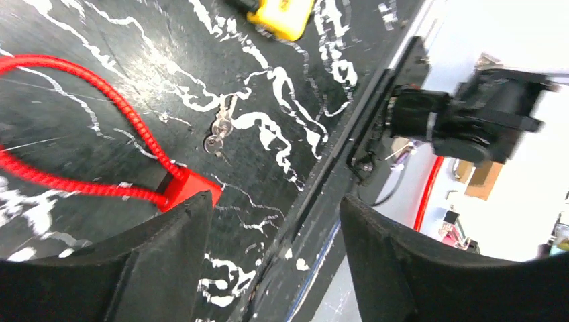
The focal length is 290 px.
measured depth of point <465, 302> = 5.3 cm
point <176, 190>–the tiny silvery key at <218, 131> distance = 5.5 cm
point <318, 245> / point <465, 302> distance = 31.7 cm
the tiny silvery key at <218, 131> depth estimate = 22.0 cm
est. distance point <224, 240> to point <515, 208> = 233.7 cm
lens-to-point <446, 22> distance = 42.8 cm
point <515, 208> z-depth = 191.4 cm
